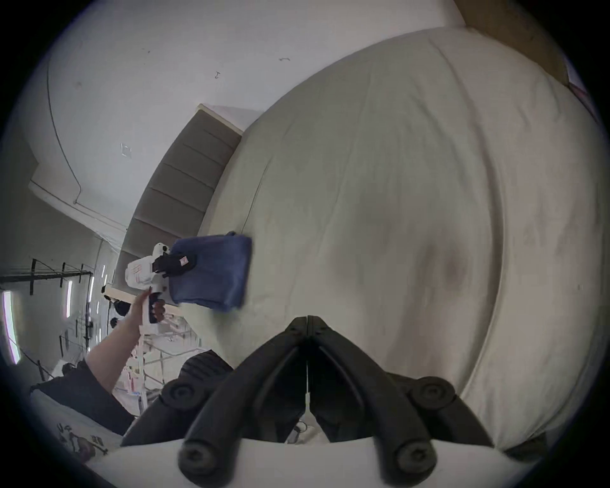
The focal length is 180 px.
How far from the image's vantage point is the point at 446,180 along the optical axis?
0.518 feet

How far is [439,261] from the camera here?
14.5 cm

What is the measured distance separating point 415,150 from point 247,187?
46.6 centimetres

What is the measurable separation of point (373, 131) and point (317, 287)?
0.271 meters

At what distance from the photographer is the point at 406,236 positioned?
17.7cm

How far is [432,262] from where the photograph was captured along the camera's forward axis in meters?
0.150

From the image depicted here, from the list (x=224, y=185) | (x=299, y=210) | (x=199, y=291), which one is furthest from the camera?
(x=224, y=185)

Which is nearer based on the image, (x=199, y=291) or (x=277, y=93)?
(x=199, y=291)

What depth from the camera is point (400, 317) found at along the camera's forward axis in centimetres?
15.3

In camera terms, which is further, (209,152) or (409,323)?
(209,152)

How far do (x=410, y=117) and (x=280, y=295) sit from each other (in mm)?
359

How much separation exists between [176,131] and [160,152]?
0.409 metres

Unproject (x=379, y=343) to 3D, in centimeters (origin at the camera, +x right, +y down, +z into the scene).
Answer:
(7.6, 10.2, 15.7)

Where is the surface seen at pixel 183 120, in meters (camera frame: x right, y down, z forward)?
(-0.895, -0.917, 0.924)

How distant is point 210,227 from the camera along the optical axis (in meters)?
0.658

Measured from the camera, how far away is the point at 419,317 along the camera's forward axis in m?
0.141

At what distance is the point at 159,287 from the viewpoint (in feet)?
1.146

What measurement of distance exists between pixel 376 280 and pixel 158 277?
47.1 centimetres

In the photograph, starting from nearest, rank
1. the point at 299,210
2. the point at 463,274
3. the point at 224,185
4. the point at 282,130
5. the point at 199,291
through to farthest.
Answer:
the point at 463,274 → the point at 299,210 → the point at 199,291 → the point at 282,130 → the point at 224,185

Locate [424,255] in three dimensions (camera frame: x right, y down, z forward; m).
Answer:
(0.122, 0.012, 0.157)

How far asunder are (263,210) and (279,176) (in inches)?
3.49

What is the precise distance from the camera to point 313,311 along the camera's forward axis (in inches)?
8.79

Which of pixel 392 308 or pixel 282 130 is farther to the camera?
pixel 282 130
